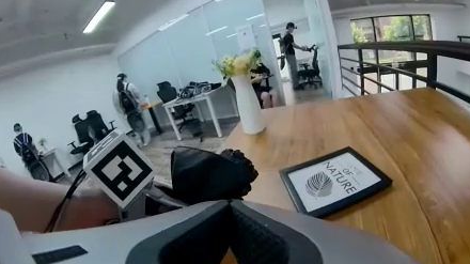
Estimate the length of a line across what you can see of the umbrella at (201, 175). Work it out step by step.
Real size ≈ 14.1 cm
Opposite edges: (170, 174), (256, 177)
Size in the image = √((256 - 170)² + (177 - 174)²) = 86 px
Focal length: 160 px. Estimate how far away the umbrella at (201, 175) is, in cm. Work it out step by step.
Depth = focal length · real size / size in the image = 160 · 14.1 / 86 = 26.2 cm
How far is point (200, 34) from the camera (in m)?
2.993
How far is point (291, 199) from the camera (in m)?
0.315
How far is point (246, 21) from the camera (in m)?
2.635
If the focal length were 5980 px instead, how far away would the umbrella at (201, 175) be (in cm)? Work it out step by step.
Depth = focal length · real size / size in the image = 5980 · 14.1 / 86 = 980.4 cm
